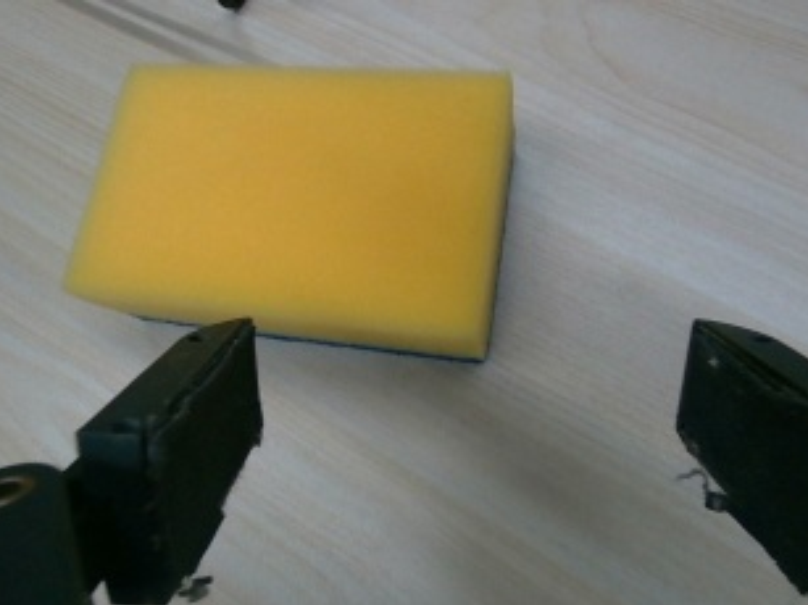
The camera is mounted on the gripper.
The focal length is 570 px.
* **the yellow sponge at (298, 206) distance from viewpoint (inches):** 6
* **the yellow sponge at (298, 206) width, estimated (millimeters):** 71
